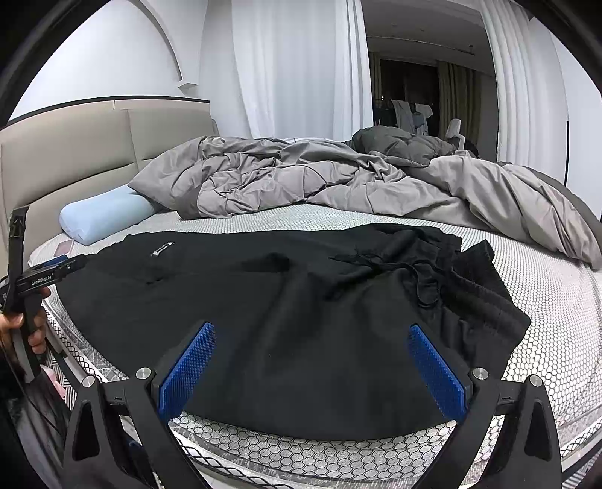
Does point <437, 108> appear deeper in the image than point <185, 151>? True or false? true
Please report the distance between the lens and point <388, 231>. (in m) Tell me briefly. The distance from the camera to point <388, 231> is 0.524 m.
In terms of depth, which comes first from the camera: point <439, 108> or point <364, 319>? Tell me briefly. Of the two, point <439, 108> and point <364, 319>, the one nearest the camera is point <364, 319>.
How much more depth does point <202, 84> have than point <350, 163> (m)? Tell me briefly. Depth-wise, point <202, 84> exceeds point <350, 163> by 0.898 m.
